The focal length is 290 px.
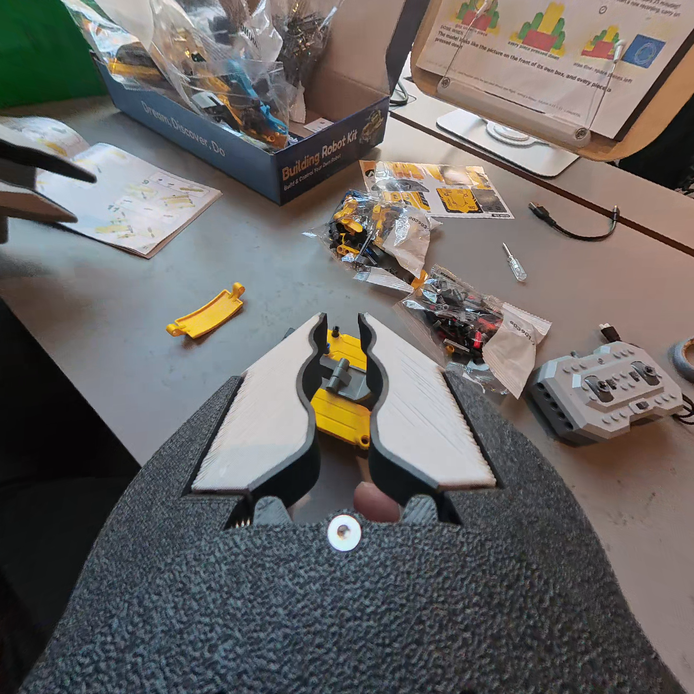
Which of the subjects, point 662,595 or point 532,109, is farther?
point 532,109

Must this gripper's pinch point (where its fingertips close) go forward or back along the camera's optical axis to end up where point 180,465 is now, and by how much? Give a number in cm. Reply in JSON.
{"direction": "back", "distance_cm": 8.6}

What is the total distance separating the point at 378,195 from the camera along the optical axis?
379 millimetres

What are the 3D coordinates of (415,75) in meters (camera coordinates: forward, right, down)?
(0.430, 0.102, -0.401)

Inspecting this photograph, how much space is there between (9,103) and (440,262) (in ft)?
2.010

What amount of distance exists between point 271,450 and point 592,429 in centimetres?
23.1

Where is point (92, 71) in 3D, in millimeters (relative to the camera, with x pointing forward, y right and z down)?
(417, -364, -395)

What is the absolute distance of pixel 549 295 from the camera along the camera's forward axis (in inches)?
12.29

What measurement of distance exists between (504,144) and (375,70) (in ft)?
0.799

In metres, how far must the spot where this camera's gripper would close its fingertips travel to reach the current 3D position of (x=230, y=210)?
0.265

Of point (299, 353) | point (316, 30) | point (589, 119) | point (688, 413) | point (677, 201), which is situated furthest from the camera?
point (677, 201)

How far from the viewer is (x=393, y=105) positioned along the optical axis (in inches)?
21.16

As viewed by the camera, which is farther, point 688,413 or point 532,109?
point 532,109

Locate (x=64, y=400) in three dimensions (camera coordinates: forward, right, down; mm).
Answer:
(367, -356, 68)

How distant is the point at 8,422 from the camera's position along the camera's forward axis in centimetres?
31.9

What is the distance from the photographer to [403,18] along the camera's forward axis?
34.2 cm

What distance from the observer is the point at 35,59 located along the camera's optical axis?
1.242 feet

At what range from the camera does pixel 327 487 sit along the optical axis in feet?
0.633

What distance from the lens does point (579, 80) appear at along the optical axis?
358 millimetres

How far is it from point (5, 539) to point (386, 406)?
34.9 cm

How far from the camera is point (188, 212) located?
0.321m

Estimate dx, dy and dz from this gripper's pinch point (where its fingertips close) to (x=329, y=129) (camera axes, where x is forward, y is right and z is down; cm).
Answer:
(18.4, -1.9, -23.8)

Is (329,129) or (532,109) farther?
(532,109)

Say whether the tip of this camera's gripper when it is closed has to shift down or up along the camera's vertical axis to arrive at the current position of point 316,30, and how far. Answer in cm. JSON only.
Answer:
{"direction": "up", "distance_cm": 42.5}

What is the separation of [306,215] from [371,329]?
0.270 m

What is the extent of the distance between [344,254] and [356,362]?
5.82 inches

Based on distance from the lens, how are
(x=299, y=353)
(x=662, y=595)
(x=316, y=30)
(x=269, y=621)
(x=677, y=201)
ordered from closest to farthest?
(x=269, y=621) < (x=299, y=353) < (x=662, y=595) < (x=316, y=30) < (x=677, y=201)
